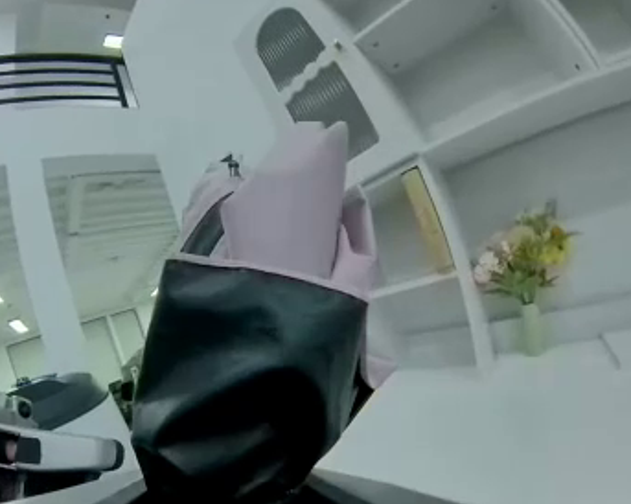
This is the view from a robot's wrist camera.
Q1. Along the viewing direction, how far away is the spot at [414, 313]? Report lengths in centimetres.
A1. 93.0 cm

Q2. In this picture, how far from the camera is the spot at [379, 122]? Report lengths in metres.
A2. 0.697 m

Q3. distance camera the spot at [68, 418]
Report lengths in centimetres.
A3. 41.8 cm

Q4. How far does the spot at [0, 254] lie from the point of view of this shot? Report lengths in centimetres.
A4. 170.2 cm

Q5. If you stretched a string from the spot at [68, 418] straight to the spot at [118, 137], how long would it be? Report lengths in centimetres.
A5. 197.8 cm

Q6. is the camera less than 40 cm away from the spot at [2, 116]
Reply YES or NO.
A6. NO

